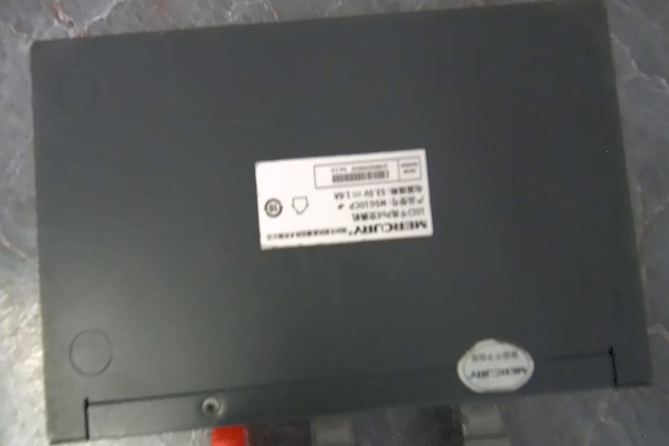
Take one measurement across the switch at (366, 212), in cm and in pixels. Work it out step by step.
Actual span ~ 16.1 cm
Edges: (38, 244), (630, 188)
Span in pixels = sqrt((630 - 38)**2 + (244 - 188)**2) = 595 px
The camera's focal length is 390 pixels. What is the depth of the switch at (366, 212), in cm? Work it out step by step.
Depth = focal length * actual span / span in pixels = 390 * 16.1 / 595 = 10.6 cm
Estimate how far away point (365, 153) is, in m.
0.107
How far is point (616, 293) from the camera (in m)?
0.105
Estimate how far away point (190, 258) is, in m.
0.105
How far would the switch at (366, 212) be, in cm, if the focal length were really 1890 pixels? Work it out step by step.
Depth = focal length * actual span / span in pixels = 1890 * 16.1 / 595 = 51.1 cm
